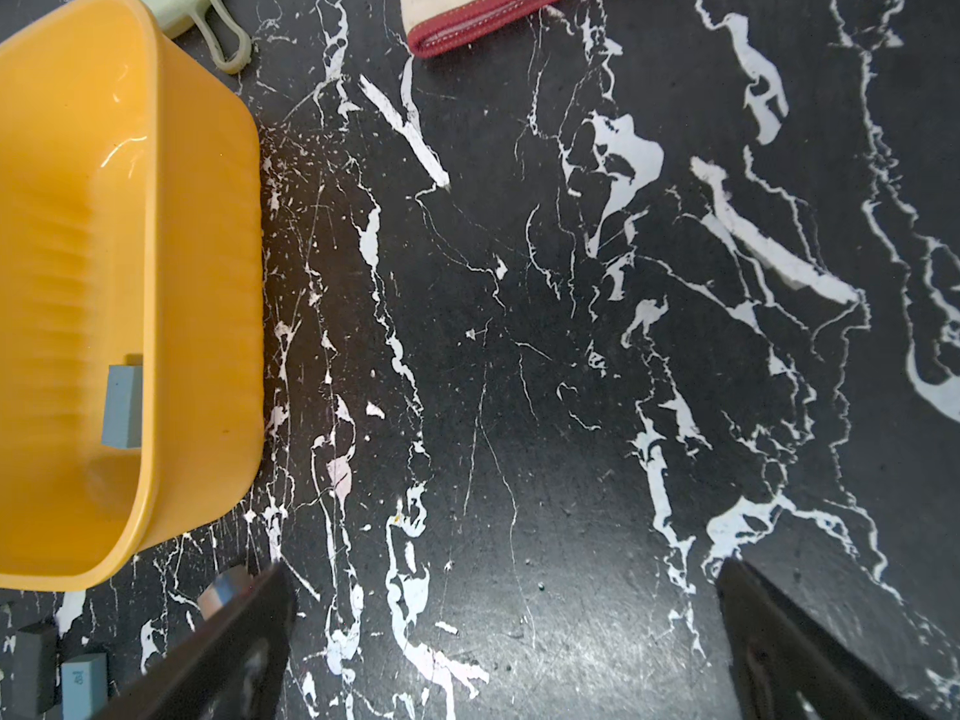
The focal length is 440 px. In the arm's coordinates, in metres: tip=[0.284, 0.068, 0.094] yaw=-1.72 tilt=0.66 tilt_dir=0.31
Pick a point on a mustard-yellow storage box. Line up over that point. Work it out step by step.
Mustard-yellow storage box: pixel (211, 294)
Going straight down, the gripper lands at: (582, 498)
Error right in the image ≈ -0.158 m
Error up in the image ≈ 0.079 m
Image right, in the arm's axes = (cos(yaw), sin(yaw)) = (cos(-1.72), sin(-1.72)) = (-0.149, -0.989)
Image up, in the arm's axes = (-sin(yaw), cos(yaw)) = (0.989, -0.149)
Move = error right × image right + error up × image up = -0.158 × (-0.149, -0.989) + 0.079 × (0.989, -0.149) = (0.102, 0.144) m
Target = tip + move = (0.284, 0.068) + (0.102, 0.144) = (0.386, 0.212) m
Distance to move = √(0.102² + 0.144²) = 0.176 m
Lined up before moving (within 0.02 m)? 0.176 ≥ 0.02, so no
